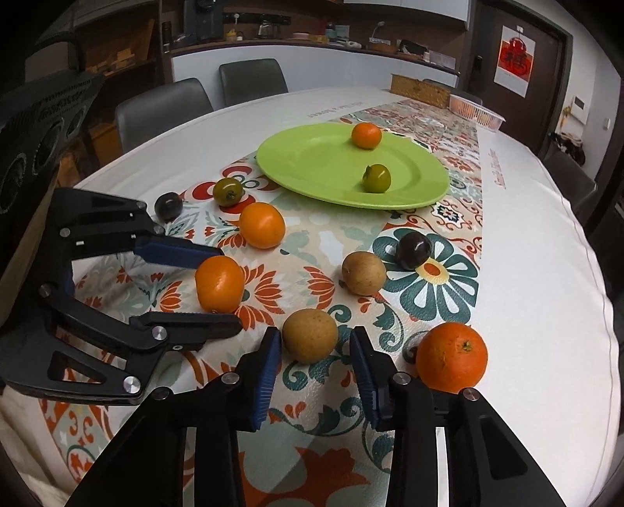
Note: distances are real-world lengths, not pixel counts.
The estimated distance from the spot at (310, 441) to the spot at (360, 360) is 0.051 m.
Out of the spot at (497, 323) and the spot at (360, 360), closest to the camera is the spot at (360, 360).
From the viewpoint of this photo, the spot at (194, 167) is 0.267 m away.
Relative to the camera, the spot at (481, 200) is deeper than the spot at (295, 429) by 0.151 m.
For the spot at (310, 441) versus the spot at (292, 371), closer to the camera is the spot at (310, 441).
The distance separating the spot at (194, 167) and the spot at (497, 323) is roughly 0.366 m.
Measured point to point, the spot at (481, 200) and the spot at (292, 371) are 0.300 m apart.
